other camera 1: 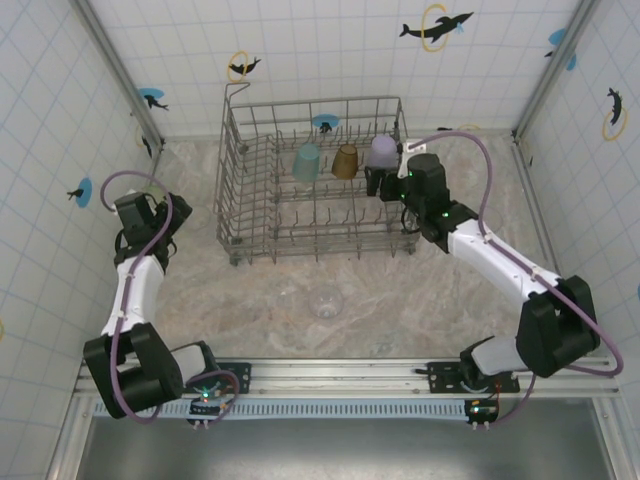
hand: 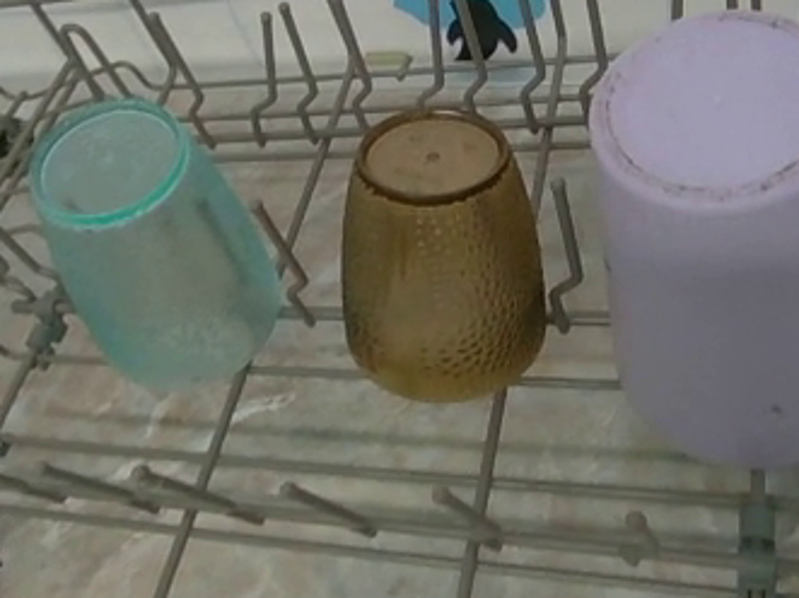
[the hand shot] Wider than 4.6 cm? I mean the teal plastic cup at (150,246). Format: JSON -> {"result": true}
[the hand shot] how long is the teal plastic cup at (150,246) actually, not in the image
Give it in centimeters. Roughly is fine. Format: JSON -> {"result_cm": 12}
